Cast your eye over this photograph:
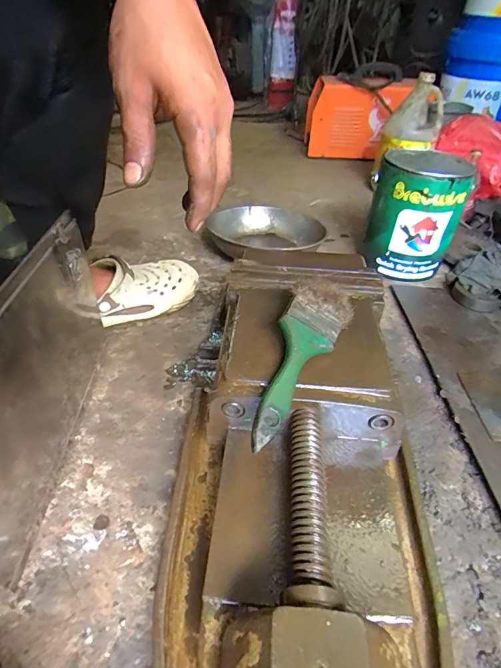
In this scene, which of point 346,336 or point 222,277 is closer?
point 346,336

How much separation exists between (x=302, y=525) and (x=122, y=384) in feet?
1.137

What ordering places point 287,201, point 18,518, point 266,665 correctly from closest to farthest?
1. point 266,665
2. point 18,518
3. point 287,201

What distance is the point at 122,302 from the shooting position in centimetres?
61.1

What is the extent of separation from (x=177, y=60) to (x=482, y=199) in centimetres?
115.2

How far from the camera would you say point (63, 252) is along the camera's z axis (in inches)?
17.31

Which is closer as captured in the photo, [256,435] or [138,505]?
[256,435]

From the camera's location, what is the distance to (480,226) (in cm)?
97.2

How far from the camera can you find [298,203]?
120.5 cm

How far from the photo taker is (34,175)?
1.367ft

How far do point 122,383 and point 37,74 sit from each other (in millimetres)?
361

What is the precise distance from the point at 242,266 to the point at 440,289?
0.459m

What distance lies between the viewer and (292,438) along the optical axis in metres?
0.356

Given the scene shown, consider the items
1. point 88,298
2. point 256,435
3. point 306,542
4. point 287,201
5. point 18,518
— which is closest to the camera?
point 306,542

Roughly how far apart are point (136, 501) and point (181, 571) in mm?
99

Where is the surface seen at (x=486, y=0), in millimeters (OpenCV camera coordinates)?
(964, -1365, 1629)

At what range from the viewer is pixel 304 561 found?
0.272 metres

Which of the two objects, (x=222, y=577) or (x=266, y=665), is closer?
(x=266, y=665)

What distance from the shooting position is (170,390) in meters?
0.544

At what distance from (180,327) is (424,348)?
39.1 centimetres

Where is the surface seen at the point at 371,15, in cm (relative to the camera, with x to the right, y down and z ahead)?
(60.3, -159.0, 198.5)

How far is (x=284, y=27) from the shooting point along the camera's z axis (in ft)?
7.612

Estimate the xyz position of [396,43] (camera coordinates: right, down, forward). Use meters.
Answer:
(0.765, -1.517, 2.081)
